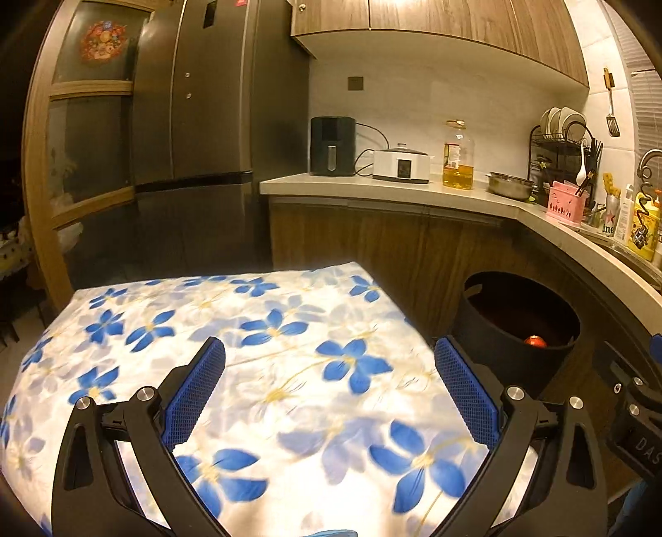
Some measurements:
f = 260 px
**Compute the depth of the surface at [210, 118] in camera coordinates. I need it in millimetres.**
738 millimeters

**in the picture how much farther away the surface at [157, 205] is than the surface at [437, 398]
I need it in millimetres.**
701 millimeters

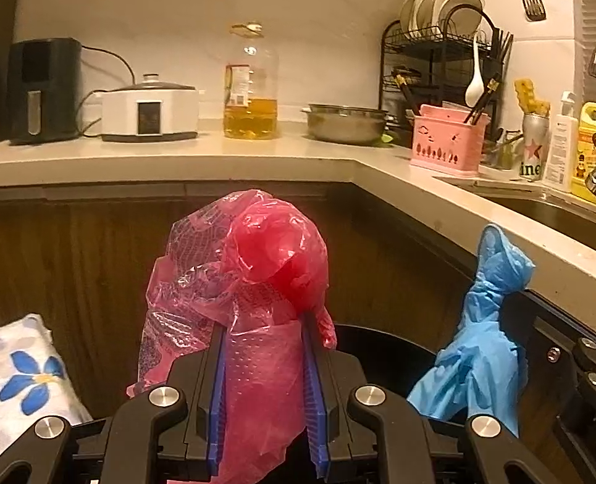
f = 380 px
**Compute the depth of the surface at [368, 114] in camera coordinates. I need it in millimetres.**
1074 millimeters

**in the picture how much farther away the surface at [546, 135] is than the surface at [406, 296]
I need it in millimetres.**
178 millimeters

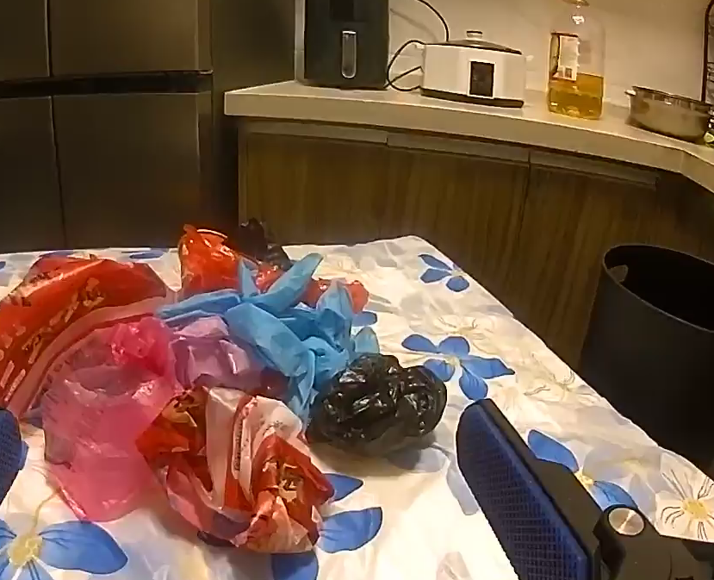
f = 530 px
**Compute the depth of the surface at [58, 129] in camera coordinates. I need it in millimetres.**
981 millimeters

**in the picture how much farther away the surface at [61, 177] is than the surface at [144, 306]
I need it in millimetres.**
695 millimeters

